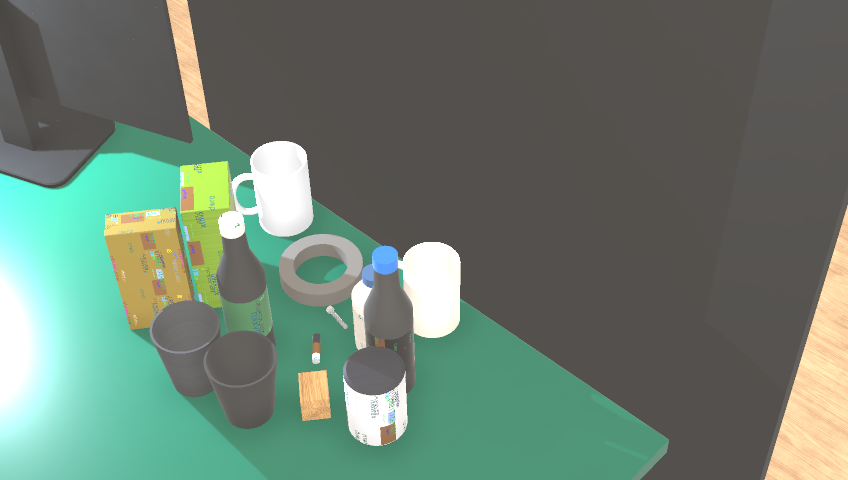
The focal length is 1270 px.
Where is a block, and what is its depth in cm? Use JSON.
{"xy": [314, 395], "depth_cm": 156.9}
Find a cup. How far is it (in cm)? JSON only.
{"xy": [243, 367], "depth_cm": 159.8}
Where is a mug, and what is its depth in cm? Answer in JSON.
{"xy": [432, 296], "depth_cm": 162.4}
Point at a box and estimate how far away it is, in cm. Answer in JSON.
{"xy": [202, 224], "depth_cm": 161.4}
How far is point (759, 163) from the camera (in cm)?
164.7
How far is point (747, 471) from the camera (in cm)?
202.5
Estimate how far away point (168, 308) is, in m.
1.592
